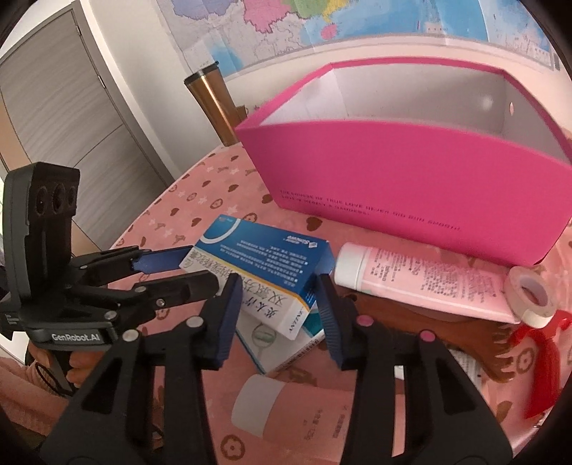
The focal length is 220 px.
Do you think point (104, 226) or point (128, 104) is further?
point (104, 226)

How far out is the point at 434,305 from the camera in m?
0.104

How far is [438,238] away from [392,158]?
7.9 cm

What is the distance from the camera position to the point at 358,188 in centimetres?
15.9

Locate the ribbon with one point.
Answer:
(540,360)

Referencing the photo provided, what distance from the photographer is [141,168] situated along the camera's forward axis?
1163 millimetres

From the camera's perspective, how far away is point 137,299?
0.094 m

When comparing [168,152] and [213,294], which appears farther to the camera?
[168,152]

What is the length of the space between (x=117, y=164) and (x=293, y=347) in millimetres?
1412

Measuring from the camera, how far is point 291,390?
100 mm

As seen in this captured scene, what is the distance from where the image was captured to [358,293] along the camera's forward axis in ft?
0.459

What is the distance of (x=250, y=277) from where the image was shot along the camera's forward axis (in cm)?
13.2

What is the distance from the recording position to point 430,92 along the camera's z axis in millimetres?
220

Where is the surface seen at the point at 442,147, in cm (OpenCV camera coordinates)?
(9.0, -4.2, 9.0)

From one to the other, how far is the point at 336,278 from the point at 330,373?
69 mm

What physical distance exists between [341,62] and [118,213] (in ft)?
4.619

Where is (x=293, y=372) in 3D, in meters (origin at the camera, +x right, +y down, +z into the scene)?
(0.011, 0.104, 0.129)

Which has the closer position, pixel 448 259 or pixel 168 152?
pixel 448 259
